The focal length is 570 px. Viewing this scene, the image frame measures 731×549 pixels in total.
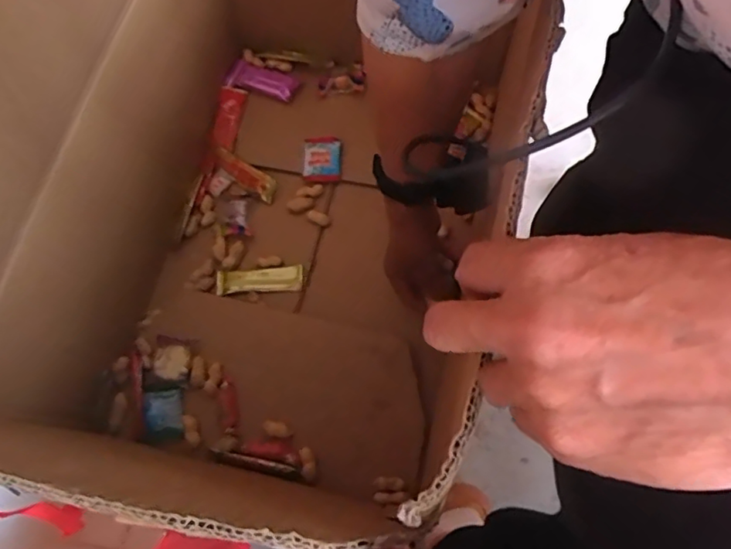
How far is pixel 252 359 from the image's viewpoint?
648 mm

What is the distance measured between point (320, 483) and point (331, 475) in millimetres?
15

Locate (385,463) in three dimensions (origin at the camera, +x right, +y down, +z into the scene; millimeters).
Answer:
(21, 201, 607)

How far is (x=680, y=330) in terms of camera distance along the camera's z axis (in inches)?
6.38

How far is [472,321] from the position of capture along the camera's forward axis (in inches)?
7.89

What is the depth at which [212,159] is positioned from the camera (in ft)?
2.378

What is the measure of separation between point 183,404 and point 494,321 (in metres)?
0.521

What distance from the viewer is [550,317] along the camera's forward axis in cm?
17.6

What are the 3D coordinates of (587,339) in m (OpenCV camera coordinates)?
(0.067, 0.019, 0.172)

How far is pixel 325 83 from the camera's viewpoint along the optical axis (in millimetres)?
764

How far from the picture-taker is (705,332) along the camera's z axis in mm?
160

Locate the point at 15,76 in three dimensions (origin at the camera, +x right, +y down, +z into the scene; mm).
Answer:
(-244, -137, 398)

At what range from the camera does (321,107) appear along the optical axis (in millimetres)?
761

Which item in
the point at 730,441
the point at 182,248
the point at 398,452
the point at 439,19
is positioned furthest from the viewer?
the point at 182,248

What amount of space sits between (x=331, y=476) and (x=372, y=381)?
0.351 ft

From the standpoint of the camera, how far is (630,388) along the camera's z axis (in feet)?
0.559

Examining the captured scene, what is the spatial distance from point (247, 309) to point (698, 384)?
558 mm

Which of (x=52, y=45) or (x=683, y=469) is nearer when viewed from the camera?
(x=683, y=469)

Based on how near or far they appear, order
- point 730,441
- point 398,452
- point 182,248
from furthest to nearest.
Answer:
point 182,248
point 398,452
point 730,441

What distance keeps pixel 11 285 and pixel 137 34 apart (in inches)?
10.39

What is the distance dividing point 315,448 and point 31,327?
0.298 meters

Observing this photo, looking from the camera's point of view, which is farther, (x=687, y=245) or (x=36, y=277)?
(x=36, y=277)

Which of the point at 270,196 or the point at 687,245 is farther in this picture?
the point at 270,196
